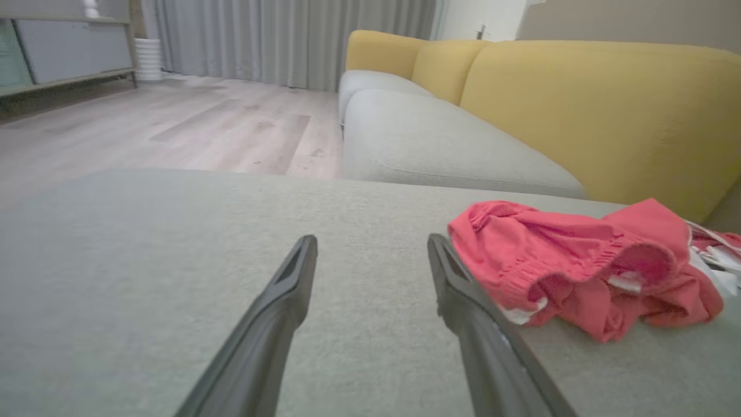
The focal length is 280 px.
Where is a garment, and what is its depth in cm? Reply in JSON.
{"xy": [613, 256], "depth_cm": 18.3}
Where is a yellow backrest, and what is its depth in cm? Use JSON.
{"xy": [623, 109], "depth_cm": 65.1}
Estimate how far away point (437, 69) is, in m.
1.935
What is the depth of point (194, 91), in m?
2.453
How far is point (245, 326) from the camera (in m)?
0.068
